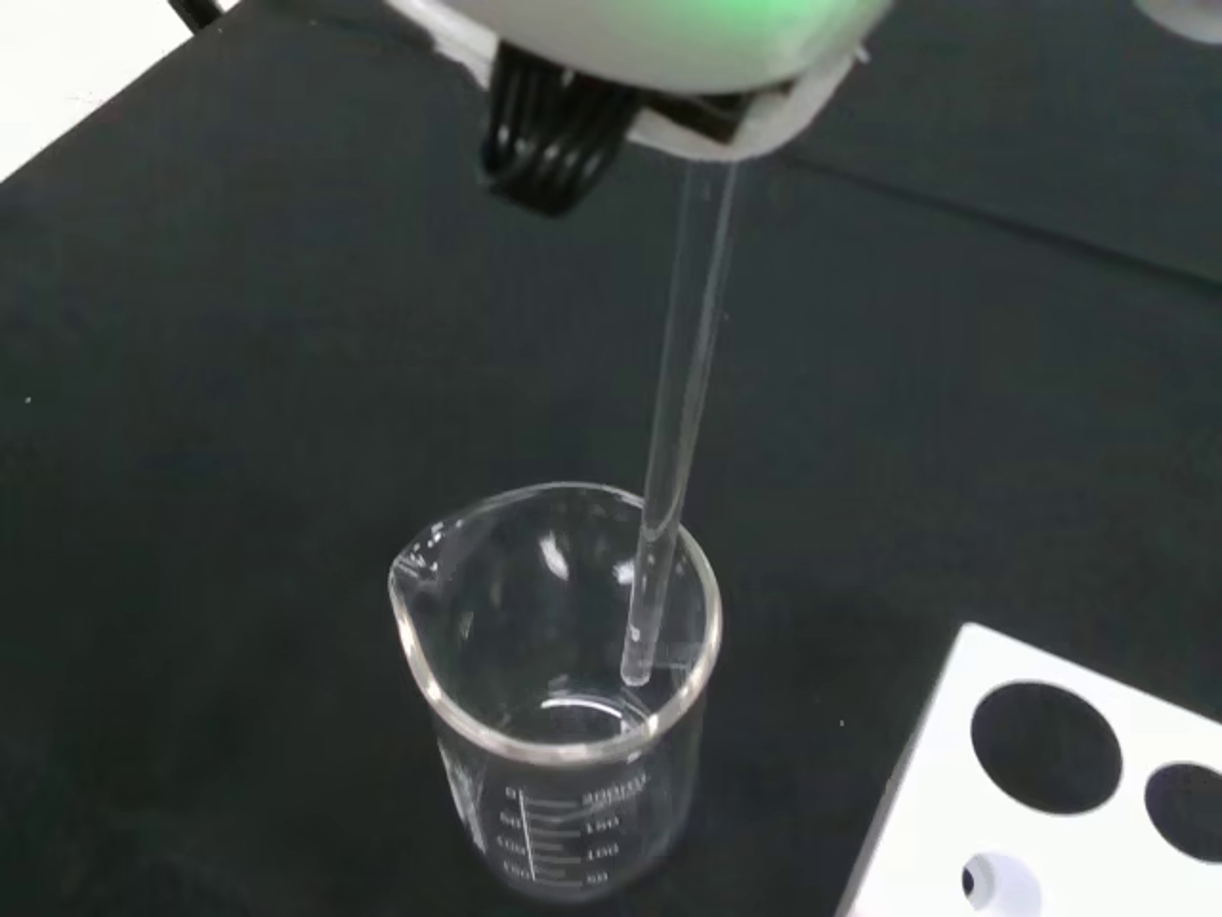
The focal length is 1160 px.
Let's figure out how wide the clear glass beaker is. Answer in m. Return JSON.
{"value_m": 0.063}

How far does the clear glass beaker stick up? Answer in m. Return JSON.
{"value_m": 0.097}

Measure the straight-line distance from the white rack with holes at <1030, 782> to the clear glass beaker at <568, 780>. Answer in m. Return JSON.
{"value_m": 0.098}

